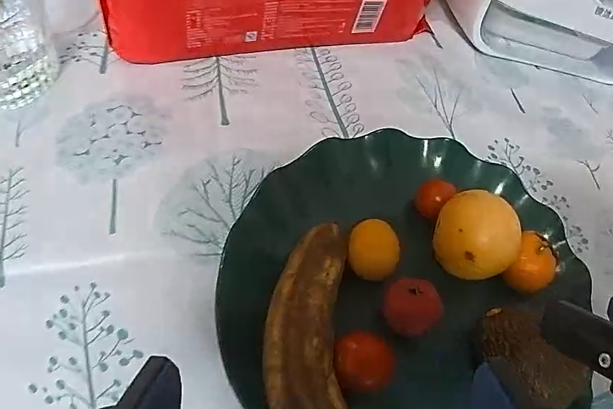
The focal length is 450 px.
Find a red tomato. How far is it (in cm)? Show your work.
Location: (363, 360)
Opposite edges: (364, 331), (364, 391)
Size in pixels = 391 - 331 = 60 px
Physical size ≈ 3.0 cm
Depth = focal length · physical size / size in pixels = 450 · 3.0 / 60 = 22.5 cm
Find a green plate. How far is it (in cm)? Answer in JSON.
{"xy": [498, 174], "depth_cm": 30.1}
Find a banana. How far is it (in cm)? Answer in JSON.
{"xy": [305, 358], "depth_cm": 20.6}
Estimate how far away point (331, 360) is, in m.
0.21
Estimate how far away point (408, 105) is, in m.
0.35
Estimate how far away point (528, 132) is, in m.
0.36
